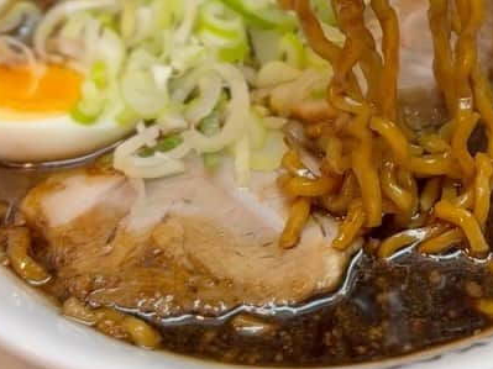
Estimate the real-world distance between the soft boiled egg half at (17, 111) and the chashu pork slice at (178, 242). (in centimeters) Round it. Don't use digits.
Six centimetres

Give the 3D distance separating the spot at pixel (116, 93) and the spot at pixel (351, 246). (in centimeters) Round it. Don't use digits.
Eight centimetres

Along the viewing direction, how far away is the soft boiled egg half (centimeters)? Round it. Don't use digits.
Forty-seven centimetres

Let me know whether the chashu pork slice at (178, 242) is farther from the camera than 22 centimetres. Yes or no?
Yes

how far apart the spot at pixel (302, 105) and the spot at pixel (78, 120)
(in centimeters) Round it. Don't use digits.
Six centimetres

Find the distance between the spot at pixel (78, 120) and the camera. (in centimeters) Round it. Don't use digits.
Forty-seven centimetres

